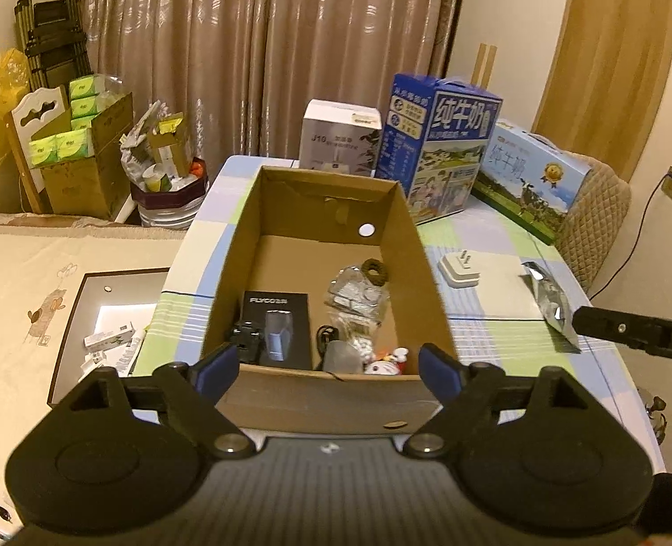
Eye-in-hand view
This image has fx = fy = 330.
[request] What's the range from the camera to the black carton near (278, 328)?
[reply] About 0.364 metres.
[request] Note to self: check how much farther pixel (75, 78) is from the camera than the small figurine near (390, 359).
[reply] About 0.736 metres.
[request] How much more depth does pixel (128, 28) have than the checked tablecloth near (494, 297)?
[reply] About 0.538 metres.
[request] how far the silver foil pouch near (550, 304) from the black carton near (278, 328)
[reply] About 0.451 metres.
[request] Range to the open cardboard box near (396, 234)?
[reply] About 0.482 metres.
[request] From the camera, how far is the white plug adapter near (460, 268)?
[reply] About 0.527 metres.
